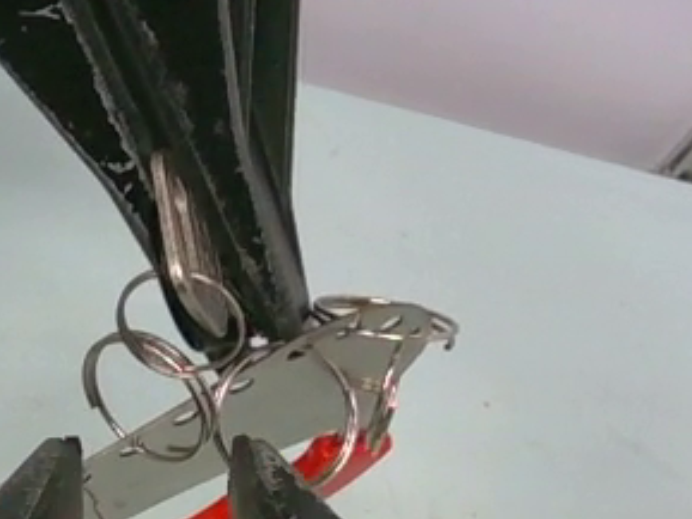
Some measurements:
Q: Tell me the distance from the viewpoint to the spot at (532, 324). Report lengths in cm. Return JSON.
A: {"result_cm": 67.3}
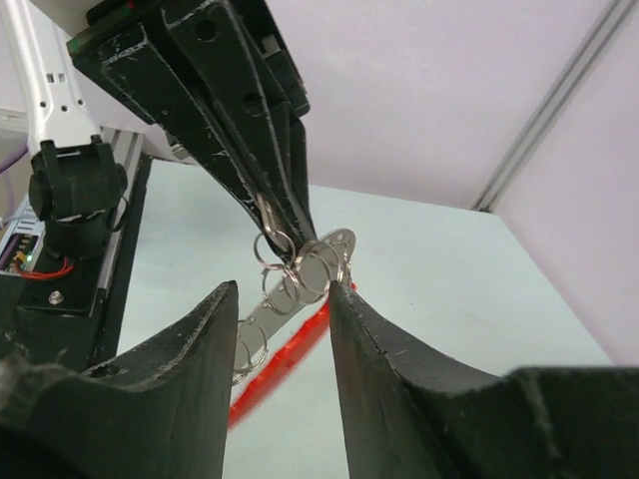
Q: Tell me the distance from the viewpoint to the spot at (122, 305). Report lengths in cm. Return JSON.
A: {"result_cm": 46.7}
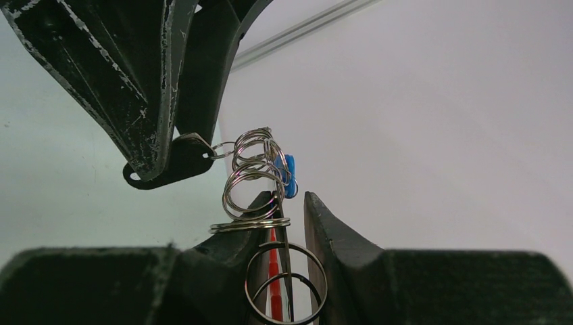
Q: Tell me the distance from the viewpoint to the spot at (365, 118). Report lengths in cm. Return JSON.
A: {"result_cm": 72.0}
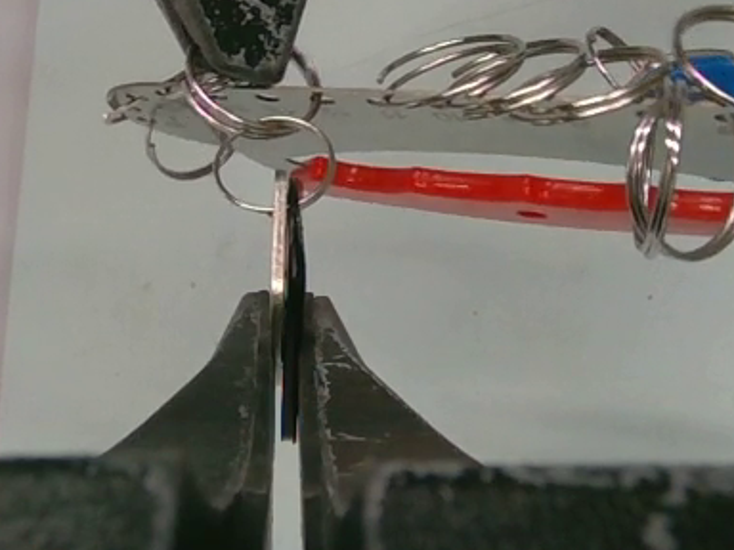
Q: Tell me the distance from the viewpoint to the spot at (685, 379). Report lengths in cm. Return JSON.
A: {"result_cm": 36.2}
